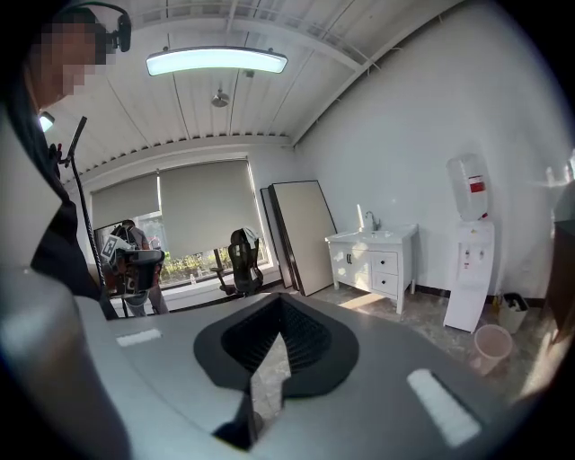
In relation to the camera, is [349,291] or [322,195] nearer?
[349,291]

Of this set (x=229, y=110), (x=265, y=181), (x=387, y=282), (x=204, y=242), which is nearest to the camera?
(x=387, y=282)

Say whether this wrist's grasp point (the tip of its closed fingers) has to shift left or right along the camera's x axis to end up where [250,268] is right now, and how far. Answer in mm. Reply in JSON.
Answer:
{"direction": "left", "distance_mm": 452}

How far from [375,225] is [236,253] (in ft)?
5.906

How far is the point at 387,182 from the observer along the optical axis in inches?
53.84

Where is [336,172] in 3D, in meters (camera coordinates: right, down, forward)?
(0.840, -0.885, 2.059)

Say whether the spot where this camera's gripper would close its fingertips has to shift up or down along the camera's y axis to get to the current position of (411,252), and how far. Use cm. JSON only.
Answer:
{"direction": "down", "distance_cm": 22.6}

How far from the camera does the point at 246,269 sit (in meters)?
1.668

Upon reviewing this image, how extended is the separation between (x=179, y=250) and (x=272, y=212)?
1822 millimetres

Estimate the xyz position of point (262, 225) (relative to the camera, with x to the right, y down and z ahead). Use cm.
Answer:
(-43.6, -1.8, 260.3)

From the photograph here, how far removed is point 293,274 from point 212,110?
2.856 metres

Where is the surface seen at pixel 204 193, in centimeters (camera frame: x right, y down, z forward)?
(-149.5, -61.6, 225.8)

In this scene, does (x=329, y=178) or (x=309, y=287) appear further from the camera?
(x=329, y=178)

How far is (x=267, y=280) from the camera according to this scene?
2418mm

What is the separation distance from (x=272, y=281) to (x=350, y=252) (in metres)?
1.559

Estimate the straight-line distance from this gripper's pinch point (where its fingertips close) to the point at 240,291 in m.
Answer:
1.728

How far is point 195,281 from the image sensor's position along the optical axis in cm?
202.3

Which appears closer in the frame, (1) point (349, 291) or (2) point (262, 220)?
(1) point (349, 291)

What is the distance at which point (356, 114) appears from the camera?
4.693 ft

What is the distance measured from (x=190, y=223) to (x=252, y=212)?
118.5cm

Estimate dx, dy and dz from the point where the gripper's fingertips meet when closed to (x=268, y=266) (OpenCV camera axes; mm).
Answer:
(-319, 702, 2411)

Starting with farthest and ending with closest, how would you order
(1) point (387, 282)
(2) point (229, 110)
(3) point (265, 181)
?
1. (3) point (265, 181)
2. (2) point (229, 110)
3. (1) point (387, 282)

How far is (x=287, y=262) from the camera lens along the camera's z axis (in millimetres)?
2311

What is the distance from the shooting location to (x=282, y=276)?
2.291 m

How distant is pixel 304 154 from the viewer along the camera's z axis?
8.728ft

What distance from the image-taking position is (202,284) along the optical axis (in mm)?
2036

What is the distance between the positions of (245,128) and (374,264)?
291.7cm
